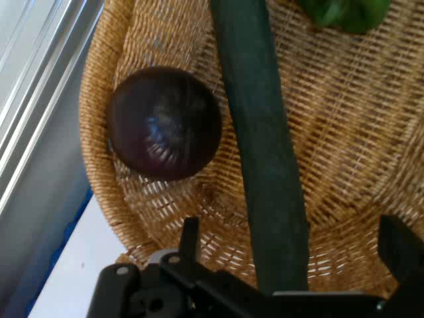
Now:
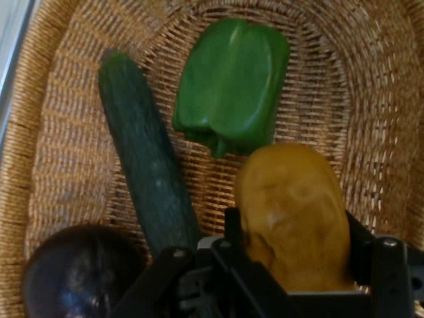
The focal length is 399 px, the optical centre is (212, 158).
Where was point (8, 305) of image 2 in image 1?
[92, 123]
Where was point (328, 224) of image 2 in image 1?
out of view
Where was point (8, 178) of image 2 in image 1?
[113, 2]
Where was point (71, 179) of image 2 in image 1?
[164, 28]
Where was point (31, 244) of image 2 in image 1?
[119, 77]
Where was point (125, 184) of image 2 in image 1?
[214, 46]
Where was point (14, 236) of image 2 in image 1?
[108, 60]
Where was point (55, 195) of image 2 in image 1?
[148, 38]
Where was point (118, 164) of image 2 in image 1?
[210, 24]
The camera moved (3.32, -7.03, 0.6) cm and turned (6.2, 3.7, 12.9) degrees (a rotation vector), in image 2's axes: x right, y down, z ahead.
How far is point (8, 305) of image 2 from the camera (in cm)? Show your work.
In image 1: (92, 123)
Lens distortion: small
Without the rotation = (92, 123) rotated by (-6.2, -3.7, -12.9) degrees = (63, 197)
Disparity in y = 197 - 305 = -108 px
Pixels from centre = 197 - 158 = 39 px
Depth = (focal length · move down - pixels from centre · move ahead) / disparity = (399 · (-7.03) - 39 · 0.6) / (-108) = (-2804.97 - 23.4) / (-108) = -2828.37 / (-108) = 26.2 cm
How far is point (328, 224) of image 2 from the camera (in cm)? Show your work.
In image 1: out of view, so can't triangulate
Depth by eye ≈ 15.0 cm
